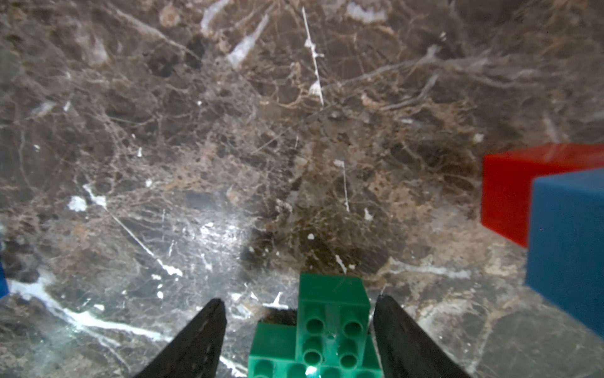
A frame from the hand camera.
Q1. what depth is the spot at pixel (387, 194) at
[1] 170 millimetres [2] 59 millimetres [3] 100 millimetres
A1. [3]

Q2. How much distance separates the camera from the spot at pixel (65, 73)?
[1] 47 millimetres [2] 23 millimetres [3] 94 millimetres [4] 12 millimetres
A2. [3]

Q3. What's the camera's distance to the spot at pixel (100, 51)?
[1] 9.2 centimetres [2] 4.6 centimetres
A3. [1]

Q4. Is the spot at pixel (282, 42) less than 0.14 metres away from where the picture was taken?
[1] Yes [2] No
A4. [1]

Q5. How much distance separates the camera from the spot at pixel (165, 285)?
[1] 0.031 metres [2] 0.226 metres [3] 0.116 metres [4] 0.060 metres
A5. [3]

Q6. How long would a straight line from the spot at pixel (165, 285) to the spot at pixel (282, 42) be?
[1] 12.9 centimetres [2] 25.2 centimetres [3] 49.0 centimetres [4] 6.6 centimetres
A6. [1]

